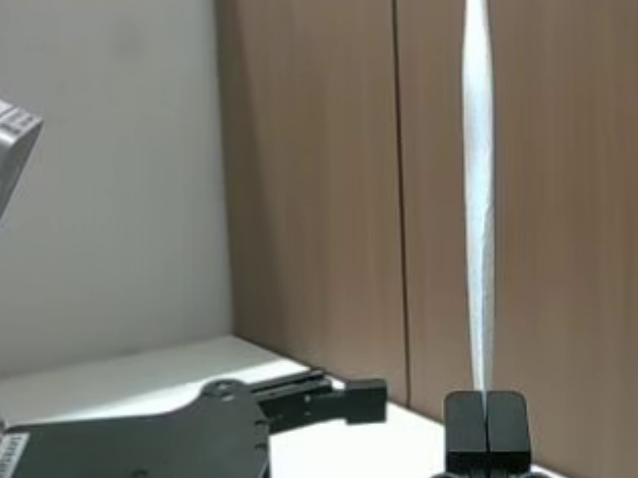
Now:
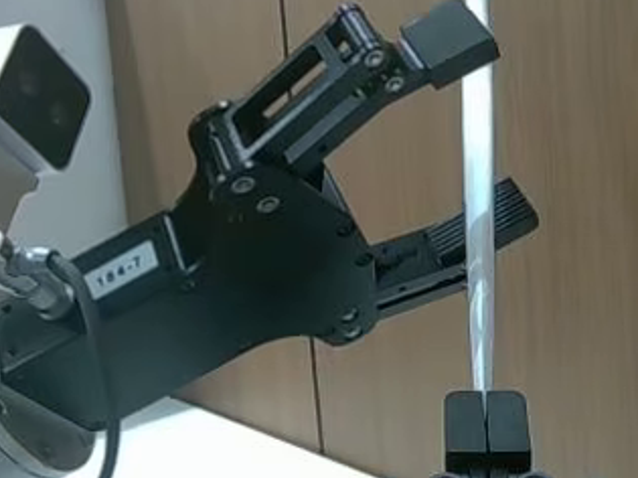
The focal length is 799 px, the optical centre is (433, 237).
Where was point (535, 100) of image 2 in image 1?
out of view
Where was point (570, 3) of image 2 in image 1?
out of view
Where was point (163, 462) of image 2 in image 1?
hidden
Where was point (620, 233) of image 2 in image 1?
out of view
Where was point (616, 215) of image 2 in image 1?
out of view
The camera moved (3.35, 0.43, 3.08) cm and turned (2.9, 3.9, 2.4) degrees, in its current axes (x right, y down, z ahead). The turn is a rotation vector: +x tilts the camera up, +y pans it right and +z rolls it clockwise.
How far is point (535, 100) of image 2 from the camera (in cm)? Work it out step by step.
Same point in image 1: out of view, so can't triangulate
Depth ~ 44.9 cm
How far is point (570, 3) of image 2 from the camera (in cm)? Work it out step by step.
Same point in image 1: out of view, so can't triangulate
Depth ~ 42.2 cm
